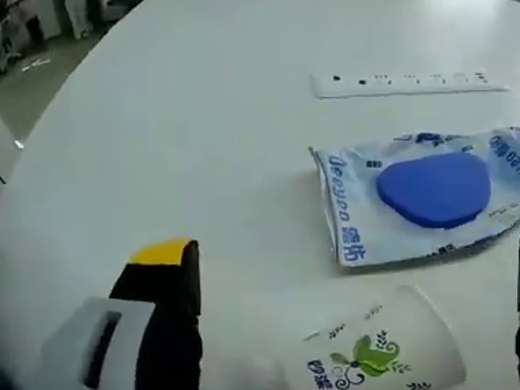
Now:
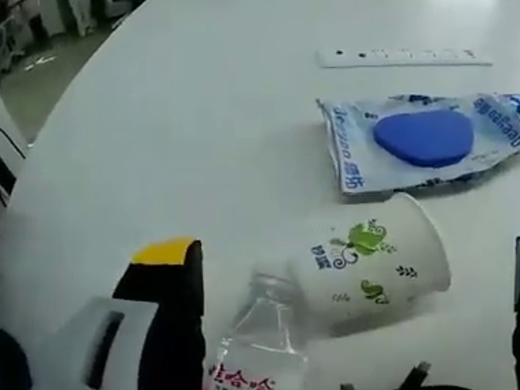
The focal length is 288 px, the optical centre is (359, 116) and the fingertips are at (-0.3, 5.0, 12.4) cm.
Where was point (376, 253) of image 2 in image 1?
[386, 373]
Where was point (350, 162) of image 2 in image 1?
[349, 227]
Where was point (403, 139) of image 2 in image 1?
[411, 195]
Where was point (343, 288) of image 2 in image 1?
out of view
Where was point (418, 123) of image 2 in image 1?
[428, 172]
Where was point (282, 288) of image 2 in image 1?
[274, 389]
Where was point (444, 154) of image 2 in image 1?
[458, 213]
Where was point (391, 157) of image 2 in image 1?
[397, 217]
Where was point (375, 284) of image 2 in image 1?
out of view
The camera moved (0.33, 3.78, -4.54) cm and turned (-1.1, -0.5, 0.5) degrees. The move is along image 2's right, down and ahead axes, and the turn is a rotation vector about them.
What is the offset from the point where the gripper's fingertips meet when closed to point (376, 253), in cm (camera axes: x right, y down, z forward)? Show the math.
In image 1: (386, 373)
Lens distortion: too large to triangulate
Depth ≈ 14.2 cm
Right of the camera ≈ 0.9 cm
Down from the camera ≈ 7.3 cm
From the fingertips = (right, down, depth) - fingertips = (0.9, 7.3, 14.2) - (-0.3, 5.0, 12.4) = (1.2, 2.3, 1.8) cm
Between the fingers? no
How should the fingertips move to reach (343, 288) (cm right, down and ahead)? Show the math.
In image 1: out of view, so can't triangulate
Depth ≈ 13.0 cm
Right of the camera ≈ -0.8 cm
Down from the camera ≈ 8.9 cm
From the fingertips = (right, down, depth) - fingertips = (-0.8, 8.9, 13.0) - (-0.3, 5.0, 12.4) = (-0.5, 3.9, 0.6) cm
Between the fingers? no
